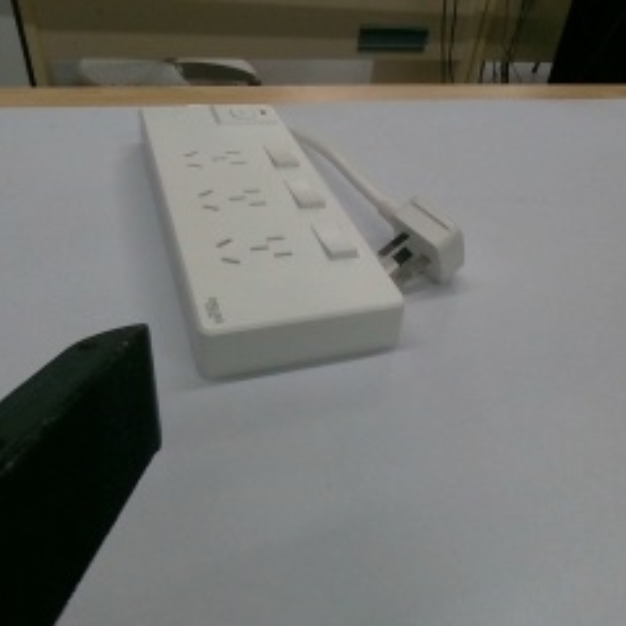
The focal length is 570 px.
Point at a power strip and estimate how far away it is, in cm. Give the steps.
Location: (269, 236)
Edge pixels: (175, 250), (346, 211)
Apparent size = sqrt((346 - 175)^2 + (250 - 211)^2) = 175 px
Real size: about 8.7 cm
Distance = focal length * real size / apparent size = 570 * 8.7 / 175 = 28.3 cm
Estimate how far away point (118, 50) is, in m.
1.317
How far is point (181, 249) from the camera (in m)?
0.247
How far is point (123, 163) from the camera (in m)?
0.348
